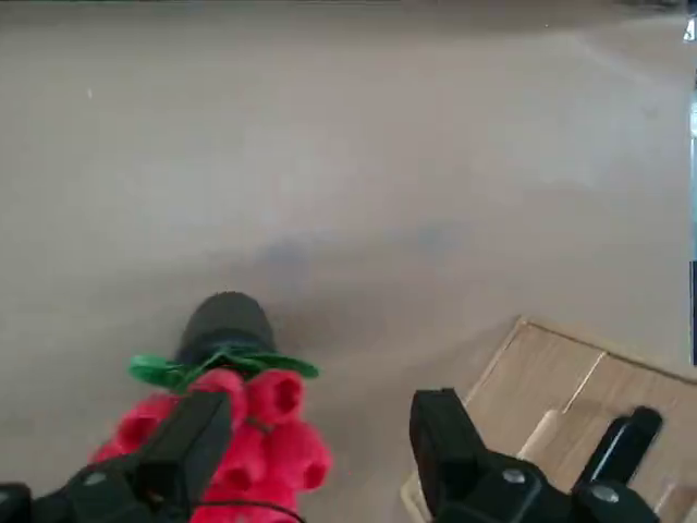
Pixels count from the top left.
Report the depth value at the surface at (x=559, y=226). Use cm.
Answer:
I'd say 65.2 centimeters.
What is the Euclidean distance between the surface at (x=647, y=458) and the surface at (x=574, y=289) (cm)?
Answer:
Estimated: 32.4 centimeters.
distance camera the surface at (x=319, y=231)
Use cm.
Answer:
About 55.6 centimeters.
how far is the surface at (x=22, y=440) from the surface at (x=316, y=230) in real life
Use cm.
Answer:
I get 42.9 centimeters.
Which one's nearer, the surface at (x=22, y=440) or the surface at (x=647, y=458)?
Answer:
The surface at (x=647, y=458) is nearer.
Along the viewing direction, how far away is the surface at (x=142, y=203) (cm)?
Answer:
Around 49.8 centimeters.
Looking at this photo, is the surface at (x=574, y=289) or the surface at (x=316, y=230) farther from where the picture was taken?
Answer:
That's the surface at (x=574, y=289).
Now find how far the surface at (x=559, y=226) is from the surface at (x=319, y=231). Use cm.
Answer:
Around 37.8 centimeters, point to point.
